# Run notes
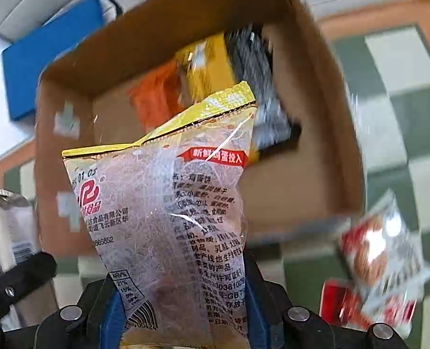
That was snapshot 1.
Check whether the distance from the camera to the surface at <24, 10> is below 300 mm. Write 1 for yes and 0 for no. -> 0
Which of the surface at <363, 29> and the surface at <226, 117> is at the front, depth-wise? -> The surface at <226, 117>.
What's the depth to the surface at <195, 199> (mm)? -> Its depth is about 88 mm.
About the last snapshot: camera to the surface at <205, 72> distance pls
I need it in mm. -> I'd say 305 mm.
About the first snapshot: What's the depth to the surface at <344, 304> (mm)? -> Estimated at 268 mm.
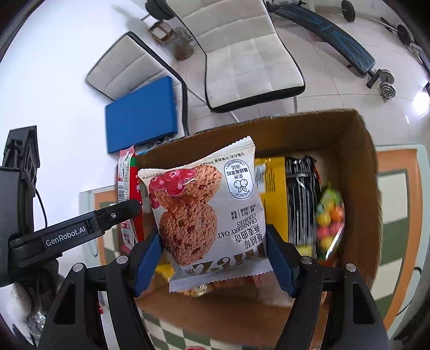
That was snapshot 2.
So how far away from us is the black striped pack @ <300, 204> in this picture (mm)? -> I'd estimate 181 mm.
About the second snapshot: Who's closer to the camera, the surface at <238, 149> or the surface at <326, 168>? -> It looks like the surface at <238, 149> is nearer.
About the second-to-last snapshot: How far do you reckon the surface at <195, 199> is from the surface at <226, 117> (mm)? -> It's about 33 mm.
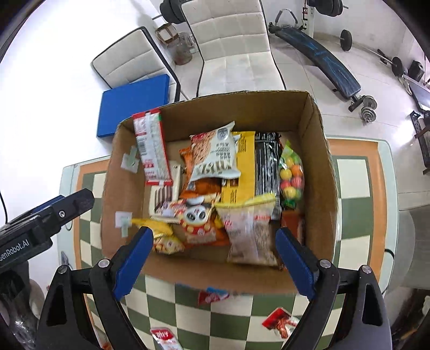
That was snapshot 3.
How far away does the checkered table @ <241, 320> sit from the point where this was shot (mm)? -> Roughly 240 mm from the viewpoint.
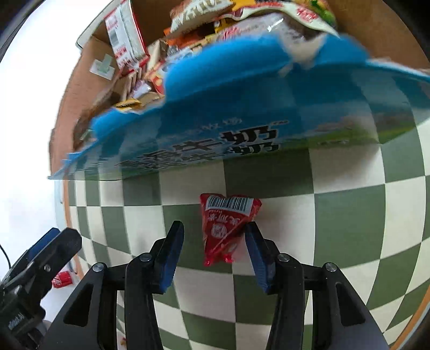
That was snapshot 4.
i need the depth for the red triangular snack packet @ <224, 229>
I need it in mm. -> About 118 mm.
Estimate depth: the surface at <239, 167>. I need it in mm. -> That's 151 mm.
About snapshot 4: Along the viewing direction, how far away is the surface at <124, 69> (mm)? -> Its depth is about 163 mm.
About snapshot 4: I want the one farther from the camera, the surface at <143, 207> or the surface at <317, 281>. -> The surface at <143, 207> is deeper.
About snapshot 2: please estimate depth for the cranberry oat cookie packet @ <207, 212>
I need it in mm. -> 99 mm, roughly.
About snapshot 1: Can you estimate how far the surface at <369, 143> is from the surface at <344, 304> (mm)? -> Around 173 mm.
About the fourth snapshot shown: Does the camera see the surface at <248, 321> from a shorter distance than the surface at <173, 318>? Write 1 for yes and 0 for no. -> 1
